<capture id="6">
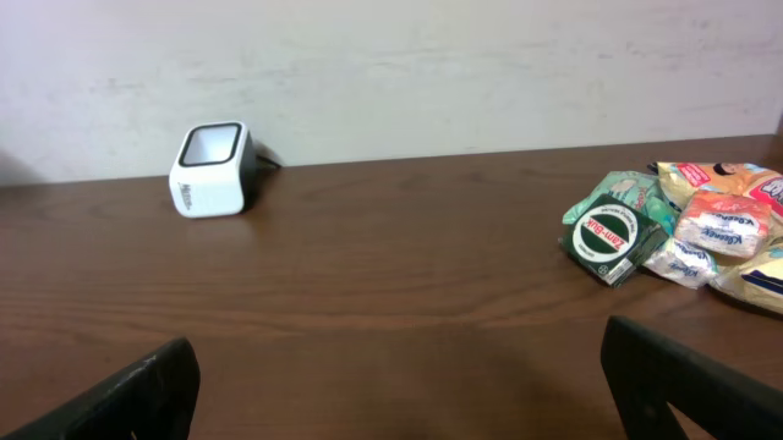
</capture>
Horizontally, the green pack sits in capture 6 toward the right.
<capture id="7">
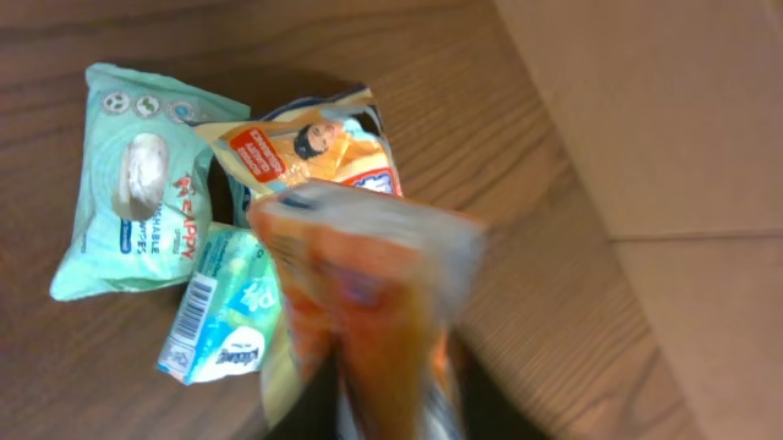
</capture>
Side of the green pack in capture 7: left.
